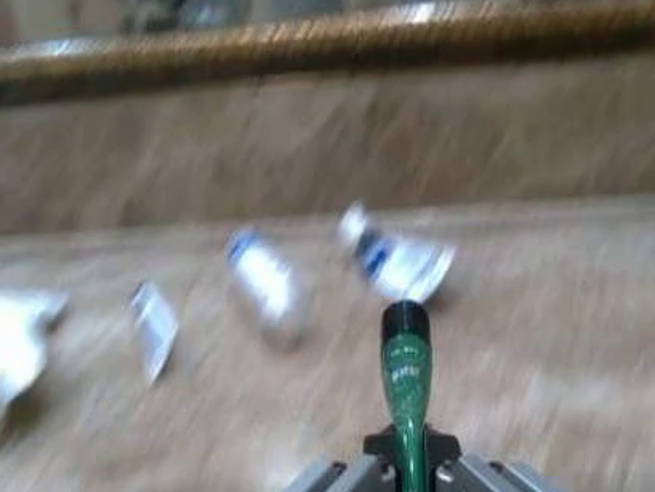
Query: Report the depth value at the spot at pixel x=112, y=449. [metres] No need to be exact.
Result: 0.36 m
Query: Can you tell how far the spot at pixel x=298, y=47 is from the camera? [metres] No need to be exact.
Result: 0.60 m
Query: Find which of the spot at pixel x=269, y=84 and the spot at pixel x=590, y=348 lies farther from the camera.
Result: The spot at pixel x=269, y=84
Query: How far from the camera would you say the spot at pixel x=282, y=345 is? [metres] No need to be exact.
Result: 0.44 m
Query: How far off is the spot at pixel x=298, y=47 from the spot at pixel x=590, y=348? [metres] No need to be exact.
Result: 0.39 m
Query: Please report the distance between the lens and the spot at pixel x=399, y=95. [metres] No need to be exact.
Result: 0.60 m
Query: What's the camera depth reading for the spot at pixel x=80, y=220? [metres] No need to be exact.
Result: 0.70 m
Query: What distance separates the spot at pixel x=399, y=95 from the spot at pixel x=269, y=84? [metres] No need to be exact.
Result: 0.15 m
